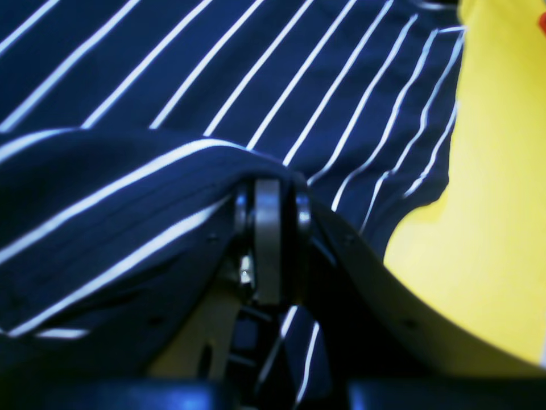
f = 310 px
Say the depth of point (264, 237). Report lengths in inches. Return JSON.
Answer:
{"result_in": 3.7}
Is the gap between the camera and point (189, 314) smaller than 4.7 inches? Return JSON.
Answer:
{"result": true}
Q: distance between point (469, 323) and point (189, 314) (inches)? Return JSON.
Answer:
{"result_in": 10.8}
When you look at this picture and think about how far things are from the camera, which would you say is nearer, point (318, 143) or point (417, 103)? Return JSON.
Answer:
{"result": "point (318, 143)"}
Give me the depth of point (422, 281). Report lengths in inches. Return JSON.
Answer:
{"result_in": 9.5}
